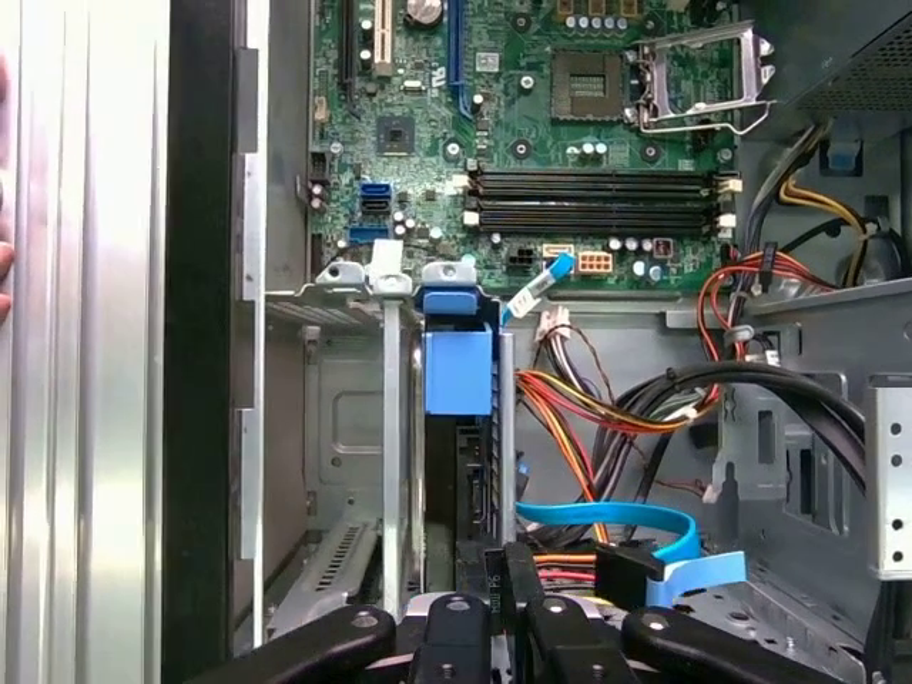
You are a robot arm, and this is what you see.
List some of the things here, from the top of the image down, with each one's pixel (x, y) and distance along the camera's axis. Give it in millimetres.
- green motherboard: [482, 133]; 325 mm
- black cable bundle: [802, 150]; 312 mm
- black cable bundle: [841, 426]; 221 mm

